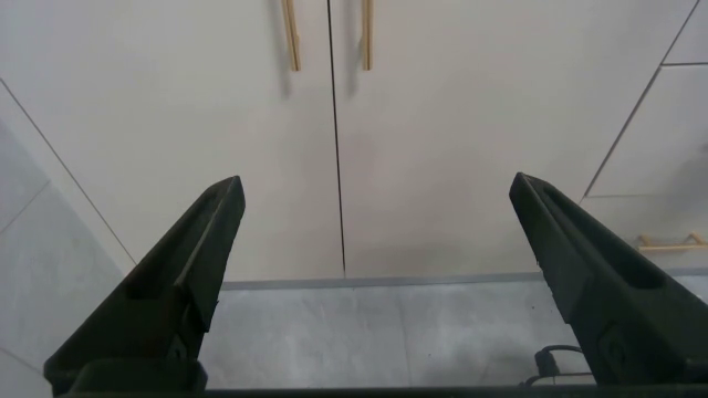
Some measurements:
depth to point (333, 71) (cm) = 39.6
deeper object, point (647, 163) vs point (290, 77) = point (647, 163)
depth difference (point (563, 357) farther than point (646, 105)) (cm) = 23.8
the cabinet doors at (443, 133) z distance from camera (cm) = 45.5
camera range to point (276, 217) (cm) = 55.0
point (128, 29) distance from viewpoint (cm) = 36.3
